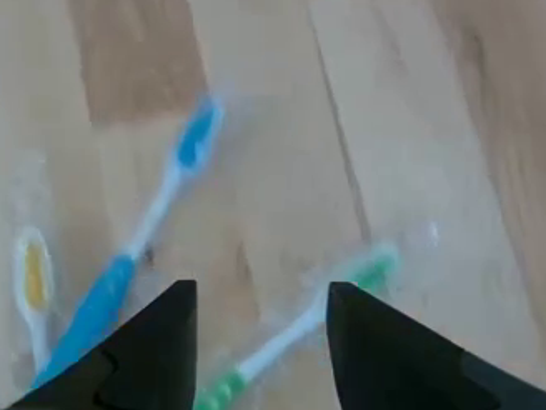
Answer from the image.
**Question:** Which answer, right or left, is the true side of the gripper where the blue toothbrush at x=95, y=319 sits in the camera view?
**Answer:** left

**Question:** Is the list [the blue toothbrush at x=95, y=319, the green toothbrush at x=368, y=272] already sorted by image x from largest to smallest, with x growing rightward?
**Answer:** no

